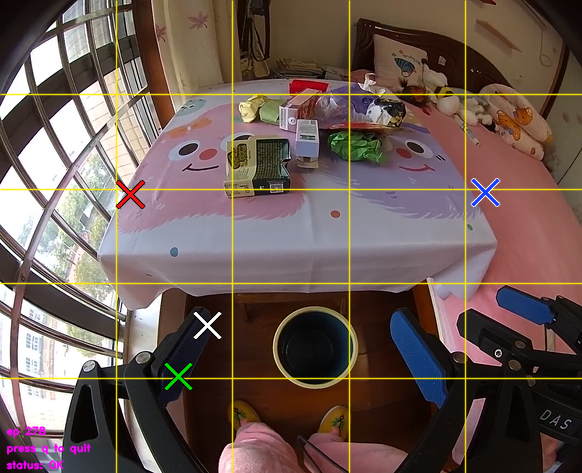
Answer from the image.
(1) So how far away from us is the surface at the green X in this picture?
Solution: 7.5 centimetres
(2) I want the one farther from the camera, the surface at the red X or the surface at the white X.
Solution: the surface at the red X
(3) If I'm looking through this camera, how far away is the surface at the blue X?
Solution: 57.4 centimetres
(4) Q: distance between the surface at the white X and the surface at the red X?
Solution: 36.7 centimetres
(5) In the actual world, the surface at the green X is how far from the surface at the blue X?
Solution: 90.6 centimetres
